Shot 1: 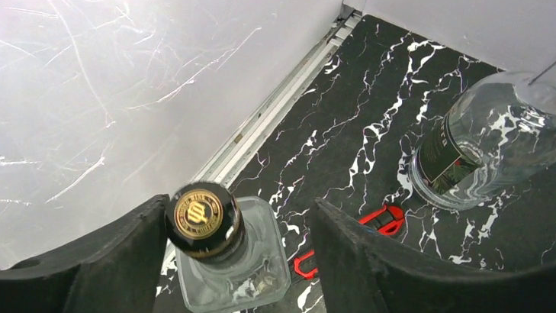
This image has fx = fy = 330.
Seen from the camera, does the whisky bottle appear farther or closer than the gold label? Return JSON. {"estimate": "farther"}
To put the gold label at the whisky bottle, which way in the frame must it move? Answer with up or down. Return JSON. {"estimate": "up"}
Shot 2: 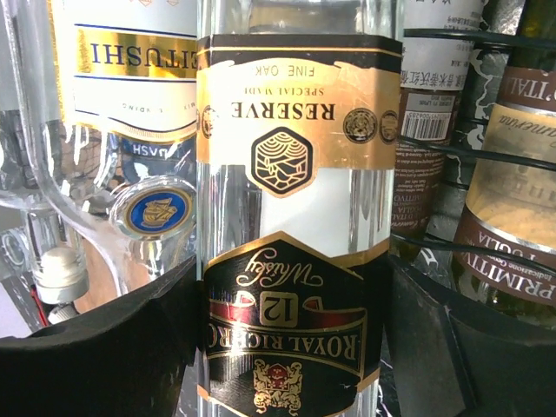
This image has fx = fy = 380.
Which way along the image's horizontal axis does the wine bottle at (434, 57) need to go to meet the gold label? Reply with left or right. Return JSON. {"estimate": "left"}
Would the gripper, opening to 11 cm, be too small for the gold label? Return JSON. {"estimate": false}
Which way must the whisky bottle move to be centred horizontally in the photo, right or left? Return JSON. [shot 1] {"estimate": "left"}
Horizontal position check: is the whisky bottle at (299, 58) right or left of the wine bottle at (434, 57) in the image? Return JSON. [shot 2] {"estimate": "left"}
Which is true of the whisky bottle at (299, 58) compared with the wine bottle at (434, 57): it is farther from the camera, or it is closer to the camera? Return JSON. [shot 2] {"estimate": "closer"}
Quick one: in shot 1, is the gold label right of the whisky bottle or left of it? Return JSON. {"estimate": "left"}
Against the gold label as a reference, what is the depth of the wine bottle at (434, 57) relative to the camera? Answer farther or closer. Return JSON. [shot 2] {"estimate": "farther"}
